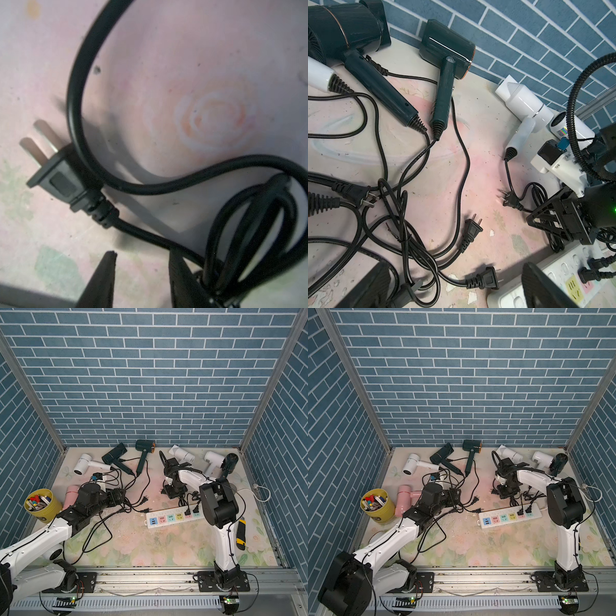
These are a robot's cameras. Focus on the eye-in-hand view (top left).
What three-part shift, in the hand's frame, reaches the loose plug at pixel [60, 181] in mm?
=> left: 32 / up: 47 / back: 1
